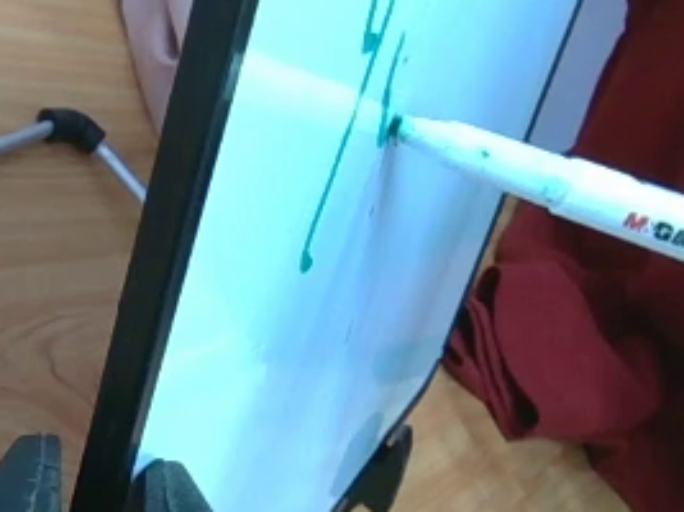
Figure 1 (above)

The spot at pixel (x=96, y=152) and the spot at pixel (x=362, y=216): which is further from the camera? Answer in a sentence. I think the spot at pixel (x=96, y=152).
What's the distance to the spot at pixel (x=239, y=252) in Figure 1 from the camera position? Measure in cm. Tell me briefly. 13.8 centimetres from the camera.
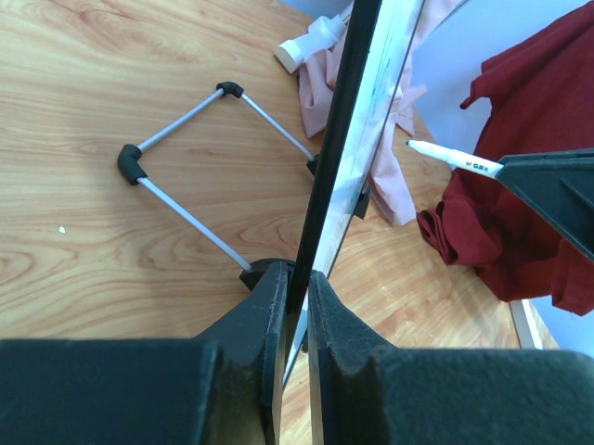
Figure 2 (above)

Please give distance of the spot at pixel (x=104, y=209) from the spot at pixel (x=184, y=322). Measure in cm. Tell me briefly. About 7.2 centimetres, straight-line.
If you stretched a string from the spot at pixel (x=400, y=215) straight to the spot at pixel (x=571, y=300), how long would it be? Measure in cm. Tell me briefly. 21.4 centimetres
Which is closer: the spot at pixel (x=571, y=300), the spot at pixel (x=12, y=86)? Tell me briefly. the spot at pixel (x=12, y=86)
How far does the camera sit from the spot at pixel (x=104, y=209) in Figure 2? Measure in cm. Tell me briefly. Depth: 20.8 centimetres.
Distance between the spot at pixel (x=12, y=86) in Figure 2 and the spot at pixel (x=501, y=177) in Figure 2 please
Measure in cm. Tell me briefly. Close to 28.5 centimetres.
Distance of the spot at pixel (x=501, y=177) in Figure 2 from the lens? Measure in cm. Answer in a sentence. That's 25.6 centimetres.
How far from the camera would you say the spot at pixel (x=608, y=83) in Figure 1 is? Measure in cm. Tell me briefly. Around 79.9 centimetres.
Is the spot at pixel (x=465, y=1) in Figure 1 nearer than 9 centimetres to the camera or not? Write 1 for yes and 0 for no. 0
